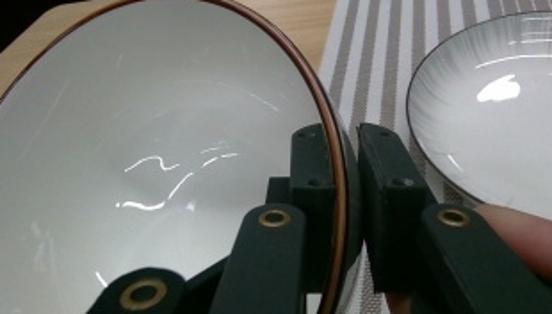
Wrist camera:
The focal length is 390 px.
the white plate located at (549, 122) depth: 0.24 meters
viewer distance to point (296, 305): 0.05 meters
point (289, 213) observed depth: 0.07 meters
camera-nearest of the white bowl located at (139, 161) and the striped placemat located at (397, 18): the white bowl
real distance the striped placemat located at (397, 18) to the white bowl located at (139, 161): 0.29 meters
